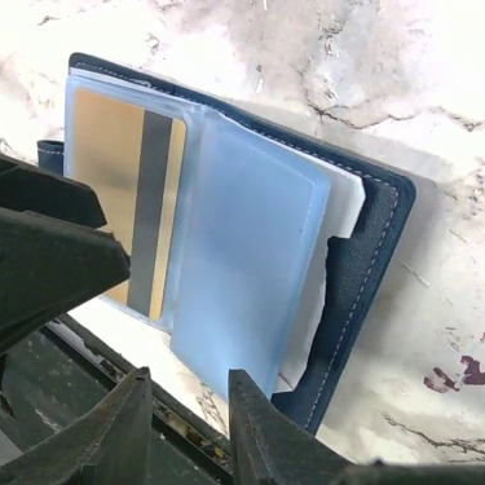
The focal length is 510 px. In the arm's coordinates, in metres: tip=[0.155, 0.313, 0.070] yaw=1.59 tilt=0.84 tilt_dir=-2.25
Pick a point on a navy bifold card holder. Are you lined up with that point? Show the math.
Navy bifold card holder: at (258, 232)
Where the gripper would land if lowered vertically: (259, 341)
Offset right in the picture ≈ -0.001 m
Offset up in the picture ≈ 0.038 m
Picture right, in the arm's axes = (cos(yaw), sin(yaw)) = (cos(1.59), sin(1.59)) = (-0.019, 1.000)
Picture up, in the arm's axes = (-sin(yaw), cos(yaw)) = (-1.000, -0.019)
Move = offset right × picture right + offset up × picture up = -0.001 × (-0.019, 1.000) + 0.038 × (-1.000, -0.019) = (-0.038, -0.002) m
Goal = tip + move = (0.155, 0.313) + (-0.038, -0.002) = (0.117, 0.311) m
Length of the move = √((-0.038)² + (-0.002)²) = 0.038 m
Lined up (within 0.02 m)? 0.038 ≥ 0.02, so no
